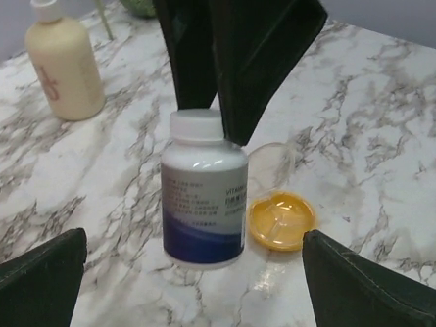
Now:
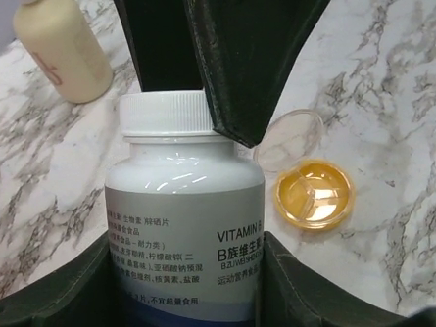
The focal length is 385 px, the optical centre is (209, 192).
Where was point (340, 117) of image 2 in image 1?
[306, 162]
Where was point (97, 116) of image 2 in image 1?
[85, 133]
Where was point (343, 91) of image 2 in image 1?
[310, 141]
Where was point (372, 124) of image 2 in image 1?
[333, 170]
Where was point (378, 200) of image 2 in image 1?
[336, 231]
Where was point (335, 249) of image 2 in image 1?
[298, 268]
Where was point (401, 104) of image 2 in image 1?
[357, 157]
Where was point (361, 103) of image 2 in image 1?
[324, 152]
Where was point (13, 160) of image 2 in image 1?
out of view
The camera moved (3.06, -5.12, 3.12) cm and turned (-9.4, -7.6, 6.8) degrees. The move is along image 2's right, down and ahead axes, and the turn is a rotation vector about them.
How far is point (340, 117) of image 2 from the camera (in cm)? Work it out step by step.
In image 1: (306, 162)
Lens distortion: small
Without the rotation = (306, 162) rotated by (9.4, 7.6, -6.8) degrees = (358, 79)
Shift in y = 79 - 117 = -38 px
Pixels from centre = 79 - 192 = -113 px
Depth = (focal length * move down - pixels from centre * move ahead) / shift = (385 * (-5.12) - (-113) * 3.12) / (-38) = (-1971.2 - (-352.56)) / (-38) = -1618.64 / (-38) = 42.6 cm
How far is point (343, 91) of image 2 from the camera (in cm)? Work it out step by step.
In image 1: (310, 141)
Lens distortion: small
Without the rotation = (310, 141) rotated by (9.4, 7.6, -6.8) degrees = (361, 55)
Shift in y = 55 - 91 = -36 px
Pixels from centre = 55 - 192 = -137 px
Depth = (focal length * move down - pixels from centre * move ahead) / shift = (385 * (-5.12) - (-137) * 3.12) / (-36) = (-1971.2 - (-427.44)) / (-36) = -1543.76 / (-36) = 42.9 cm
